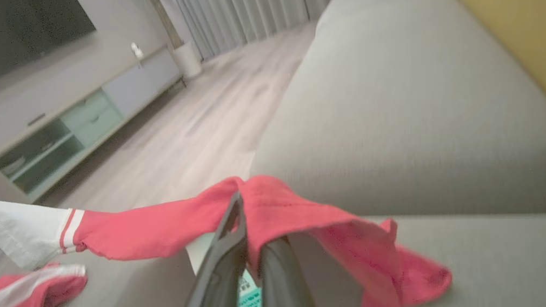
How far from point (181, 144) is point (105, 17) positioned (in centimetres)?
194.5

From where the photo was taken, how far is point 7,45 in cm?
177.0

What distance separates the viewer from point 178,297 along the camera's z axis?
12.88 inches

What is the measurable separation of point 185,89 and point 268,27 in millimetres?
1441

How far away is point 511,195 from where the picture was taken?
413 mm

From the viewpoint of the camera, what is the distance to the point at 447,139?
45.1 centimetres

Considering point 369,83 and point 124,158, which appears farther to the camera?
point 124,158

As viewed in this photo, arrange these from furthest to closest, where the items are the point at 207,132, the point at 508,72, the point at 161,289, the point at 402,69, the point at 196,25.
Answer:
1. the point at 196,25
2. the point at 207,132
3. the point at 402,69
4. the point at 508,72
5. the point at 161,289

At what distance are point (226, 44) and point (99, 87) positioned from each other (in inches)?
87.04

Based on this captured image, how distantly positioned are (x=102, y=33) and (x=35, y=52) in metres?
0.797

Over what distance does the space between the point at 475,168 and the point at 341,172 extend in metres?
0.198

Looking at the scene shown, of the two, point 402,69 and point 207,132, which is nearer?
point 402,69

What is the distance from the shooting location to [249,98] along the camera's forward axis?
201.7cm

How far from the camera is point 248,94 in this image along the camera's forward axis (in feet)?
6.850

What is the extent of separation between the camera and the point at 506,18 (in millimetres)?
694

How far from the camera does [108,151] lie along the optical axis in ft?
7.486

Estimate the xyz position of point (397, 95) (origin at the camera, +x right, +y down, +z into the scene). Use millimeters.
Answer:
(254, -118, 579)

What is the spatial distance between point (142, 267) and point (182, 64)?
327.4 cm

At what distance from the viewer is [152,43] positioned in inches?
126.57

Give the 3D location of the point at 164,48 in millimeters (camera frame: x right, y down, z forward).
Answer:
(-1182, -1133, 2871)

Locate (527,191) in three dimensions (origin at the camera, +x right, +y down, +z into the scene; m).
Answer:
(0.375, 0.056, 0.407)

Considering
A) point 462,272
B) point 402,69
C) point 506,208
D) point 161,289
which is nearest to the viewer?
point 462,272

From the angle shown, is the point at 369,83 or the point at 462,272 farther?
the point at 369,83
